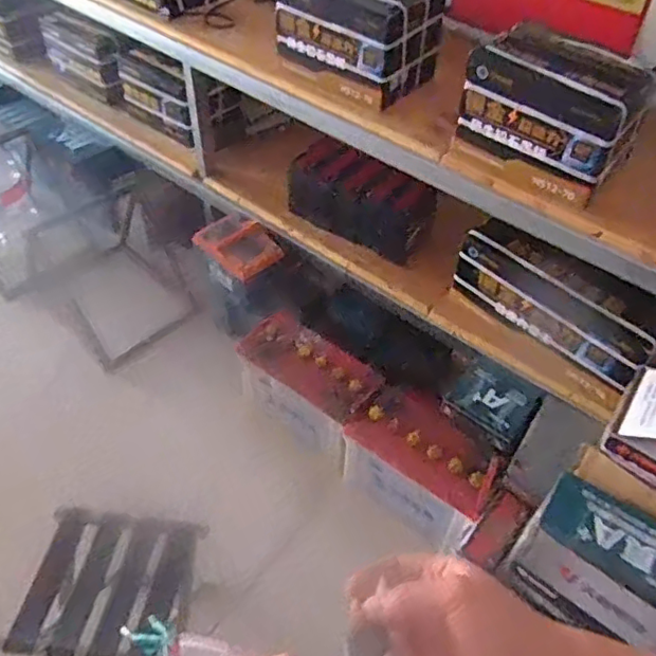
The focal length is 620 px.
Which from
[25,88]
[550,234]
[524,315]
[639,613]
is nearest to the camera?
[639,613]

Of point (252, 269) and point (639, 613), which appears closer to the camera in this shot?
point (639, 613)

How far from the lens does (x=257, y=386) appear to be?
164.6 centimetres

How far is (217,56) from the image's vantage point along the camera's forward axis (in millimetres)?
1583

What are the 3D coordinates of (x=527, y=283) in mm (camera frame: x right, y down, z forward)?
(468, -106, 1402)

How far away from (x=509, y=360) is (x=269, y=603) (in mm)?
1163

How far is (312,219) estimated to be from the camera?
1748 millimetres

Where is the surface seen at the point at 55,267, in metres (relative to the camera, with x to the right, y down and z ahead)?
(-0.898, -0.208, 2.129)

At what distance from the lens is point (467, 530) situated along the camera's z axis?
1335 mm

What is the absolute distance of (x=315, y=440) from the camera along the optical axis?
62.90 inches

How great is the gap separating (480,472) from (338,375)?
16.91 inches

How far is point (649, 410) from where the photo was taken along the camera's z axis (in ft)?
3.676

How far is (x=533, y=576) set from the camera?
1.077 metres

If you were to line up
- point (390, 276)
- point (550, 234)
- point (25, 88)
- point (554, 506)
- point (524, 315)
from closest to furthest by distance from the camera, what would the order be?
point (554, 506)
point (550, 234)
point (524, 315)
point (390, 276)
point (25, 88)

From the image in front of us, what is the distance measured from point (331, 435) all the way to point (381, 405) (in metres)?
0.177

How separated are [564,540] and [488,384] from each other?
0.479 meters

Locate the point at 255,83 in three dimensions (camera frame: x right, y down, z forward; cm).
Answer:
(-18.3, -62.4, 154.4)

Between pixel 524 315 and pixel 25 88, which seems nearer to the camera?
pixel 524 315

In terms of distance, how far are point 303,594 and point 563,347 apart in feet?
4.032

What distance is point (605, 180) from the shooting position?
1129mm

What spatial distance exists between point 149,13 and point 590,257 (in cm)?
126.5

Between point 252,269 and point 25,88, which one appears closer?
point 252,269

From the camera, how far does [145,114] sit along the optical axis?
1991mm
